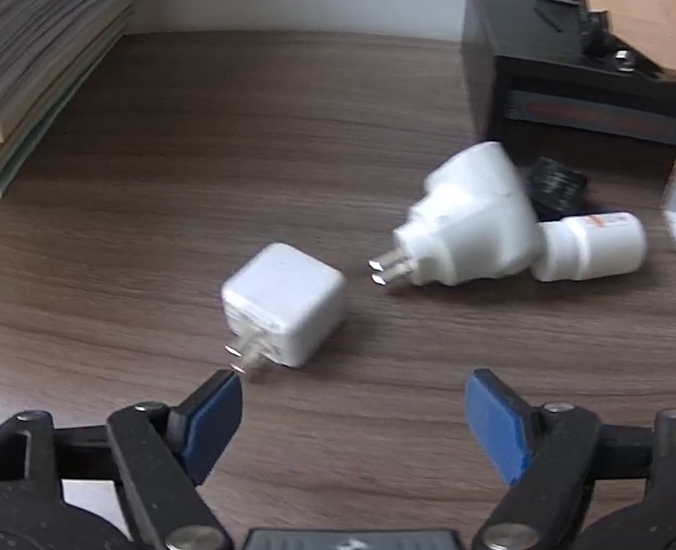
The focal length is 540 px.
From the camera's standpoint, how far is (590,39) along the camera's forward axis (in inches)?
10.46

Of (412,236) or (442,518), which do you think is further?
(412,236)

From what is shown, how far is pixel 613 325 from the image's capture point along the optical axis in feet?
0.787

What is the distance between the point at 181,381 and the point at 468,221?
5.66 inches

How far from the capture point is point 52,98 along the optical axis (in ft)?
1.200

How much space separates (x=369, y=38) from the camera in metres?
0.471

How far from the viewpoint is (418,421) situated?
210mm

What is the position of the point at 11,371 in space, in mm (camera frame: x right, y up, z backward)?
(-157, -47, -221)

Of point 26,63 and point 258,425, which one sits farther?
point 26,63

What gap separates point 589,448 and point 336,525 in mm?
123

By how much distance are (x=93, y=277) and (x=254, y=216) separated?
9.5 centimetres

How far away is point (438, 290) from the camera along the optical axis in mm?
257

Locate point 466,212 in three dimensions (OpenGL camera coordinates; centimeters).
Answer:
(5.7, 2.8, -23.3)

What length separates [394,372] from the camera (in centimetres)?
22.7

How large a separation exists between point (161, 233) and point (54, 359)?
0.307 feet

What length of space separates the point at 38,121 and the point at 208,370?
0.904 ft

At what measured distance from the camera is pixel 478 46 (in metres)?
0.343

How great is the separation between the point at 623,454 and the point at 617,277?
20.4cm

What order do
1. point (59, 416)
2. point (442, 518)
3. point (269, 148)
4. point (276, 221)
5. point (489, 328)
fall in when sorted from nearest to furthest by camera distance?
point (442, 518) → point (59, 416) → point (489, 328) → point (276, 221) → point (269, 148)

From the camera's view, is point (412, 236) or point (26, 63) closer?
point (412, 236)

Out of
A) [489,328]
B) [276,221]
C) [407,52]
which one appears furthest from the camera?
[407,52]

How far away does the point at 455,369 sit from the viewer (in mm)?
227

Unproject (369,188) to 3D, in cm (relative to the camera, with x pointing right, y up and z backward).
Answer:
(1.8, 5.1, -31.1)
